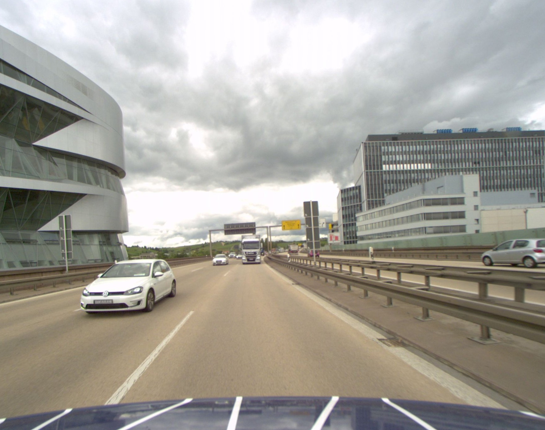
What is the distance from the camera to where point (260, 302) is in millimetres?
9013

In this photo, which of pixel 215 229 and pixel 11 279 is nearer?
pixel 11 279

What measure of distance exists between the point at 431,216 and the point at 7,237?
9034cm

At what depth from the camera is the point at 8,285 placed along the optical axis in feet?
32.3

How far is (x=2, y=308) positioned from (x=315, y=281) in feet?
40.2

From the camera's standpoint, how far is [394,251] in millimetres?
35902

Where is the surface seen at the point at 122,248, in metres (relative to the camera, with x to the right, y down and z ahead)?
(-33.70, 7.34, 59.38)

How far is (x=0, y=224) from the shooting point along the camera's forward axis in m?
36.1

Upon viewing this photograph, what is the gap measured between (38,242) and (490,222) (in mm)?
102797

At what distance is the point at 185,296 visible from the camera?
34.6 ft

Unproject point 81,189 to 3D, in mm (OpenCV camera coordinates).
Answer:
(-34228, -4690, 48050)

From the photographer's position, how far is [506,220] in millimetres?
83805

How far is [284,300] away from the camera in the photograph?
9.31 meters

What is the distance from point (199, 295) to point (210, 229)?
203 feet

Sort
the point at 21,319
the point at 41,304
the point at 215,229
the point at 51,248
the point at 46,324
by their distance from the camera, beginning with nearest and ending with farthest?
the point at 46,324
the point at 21,319
the point at 41,304
the point at 51,248
the point at 215,229

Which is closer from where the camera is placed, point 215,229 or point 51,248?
point 51,248

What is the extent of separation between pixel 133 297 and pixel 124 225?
198ft

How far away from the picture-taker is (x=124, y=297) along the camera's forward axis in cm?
652

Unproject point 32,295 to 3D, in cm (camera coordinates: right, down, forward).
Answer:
(-1062, 349, 1100)

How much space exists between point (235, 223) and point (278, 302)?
64010 millimetres

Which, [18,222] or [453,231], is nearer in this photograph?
[18,222]

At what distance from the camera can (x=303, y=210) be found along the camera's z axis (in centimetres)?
1580

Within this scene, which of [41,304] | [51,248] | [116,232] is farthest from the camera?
[116,232]
